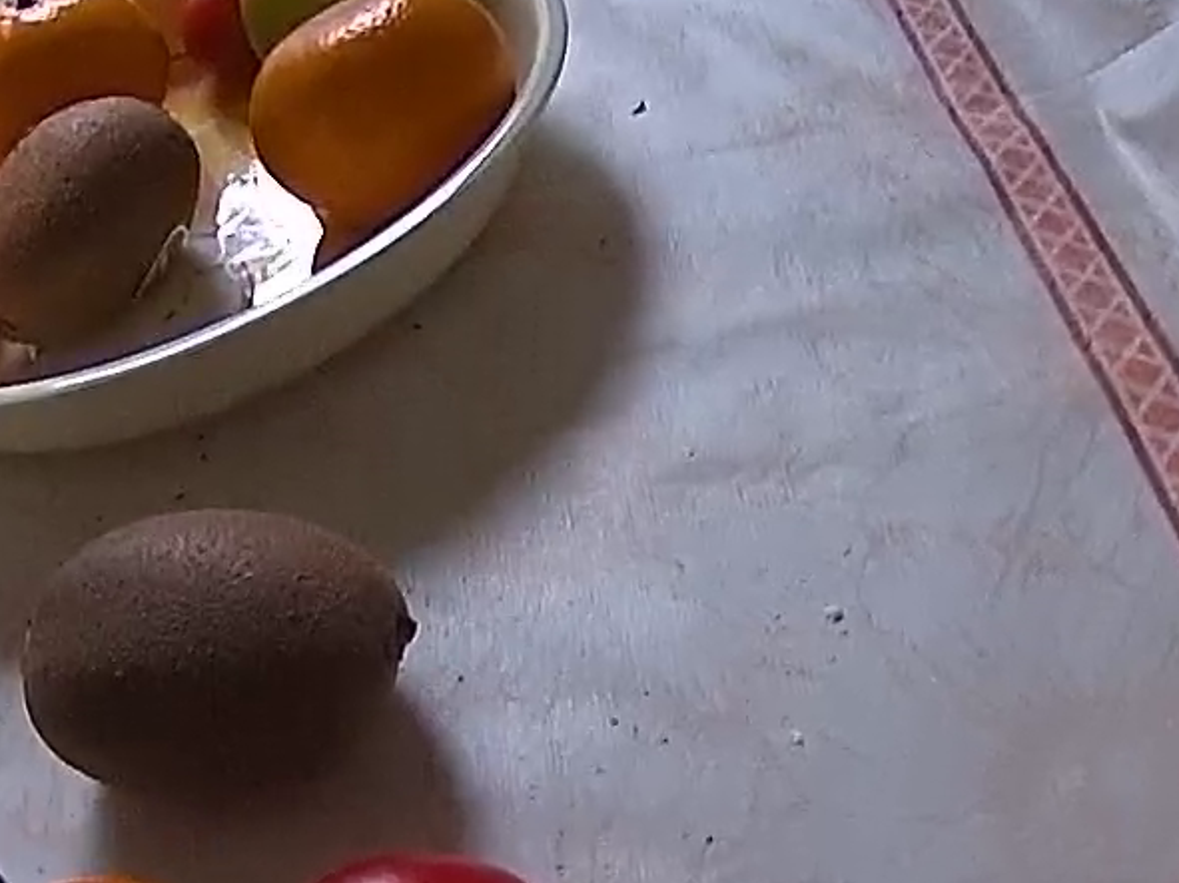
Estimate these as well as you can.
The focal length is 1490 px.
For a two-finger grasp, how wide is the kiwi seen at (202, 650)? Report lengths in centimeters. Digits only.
4.4
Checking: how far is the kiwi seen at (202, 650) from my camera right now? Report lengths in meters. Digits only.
0.216
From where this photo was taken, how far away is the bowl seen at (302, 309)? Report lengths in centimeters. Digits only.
26.4
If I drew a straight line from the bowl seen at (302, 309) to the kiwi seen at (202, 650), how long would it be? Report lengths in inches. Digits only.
3.0
